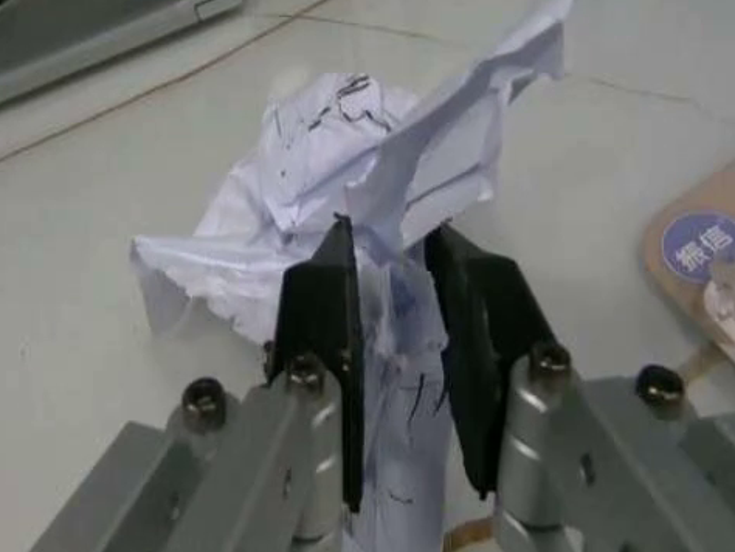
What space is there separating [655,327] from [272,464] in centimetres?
12.7

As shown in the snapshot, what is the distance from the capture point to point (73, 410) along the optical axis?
0.190 meters

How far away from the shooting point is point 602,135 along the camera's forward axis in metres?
0.202

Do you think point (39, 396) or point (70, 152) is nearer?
point (39, 396)

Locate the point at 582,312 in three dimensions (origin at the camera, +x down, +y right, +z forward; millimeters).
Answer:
(8, 67, 162)

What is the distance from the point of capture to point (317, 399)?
9.0 centimetres

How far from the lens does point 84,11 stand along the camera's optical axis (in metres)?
0.413

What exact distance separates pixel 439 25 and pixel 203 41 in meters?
0.175

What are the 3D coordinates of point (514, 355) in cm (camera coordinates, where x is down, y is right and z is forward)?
(1.1, 2.7, 9.7)

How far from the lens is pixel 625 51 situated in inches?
8.98

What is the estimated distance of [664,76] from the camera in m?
0.213

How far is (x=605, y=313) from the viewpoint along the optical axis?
16.0 cm

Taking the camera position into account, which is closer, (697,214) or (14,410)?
(697,214)

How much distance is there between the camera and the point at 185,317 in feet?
0.666

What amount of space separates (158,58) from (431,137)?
0.990 ft

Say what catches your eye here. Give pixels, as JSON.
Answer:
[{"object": "crumpled white paper", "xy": [357, 179]}]

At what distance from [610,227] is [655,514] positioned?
0.125 meters

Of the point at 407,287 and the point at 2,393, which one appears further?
the point at 2,393
